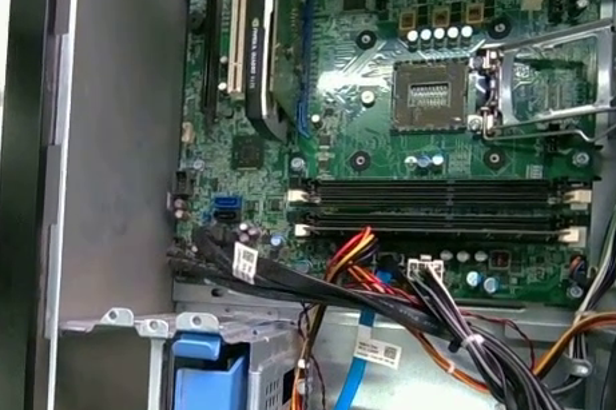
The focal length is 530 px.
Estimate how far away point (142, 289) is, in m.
0.320
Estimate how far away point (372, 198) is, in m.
0.312
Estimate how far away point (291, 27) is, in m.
0.290
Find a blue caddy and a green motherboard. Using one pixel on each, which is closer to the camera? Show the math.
Blue caddy: pixel (210, 394), depth ≈ 19.8 cm
Green motherboard: pixel (402, 118), depth ≈ 31.2 cm
Depths: 19.8 < 31.2
Closer to the camera: blue caddy
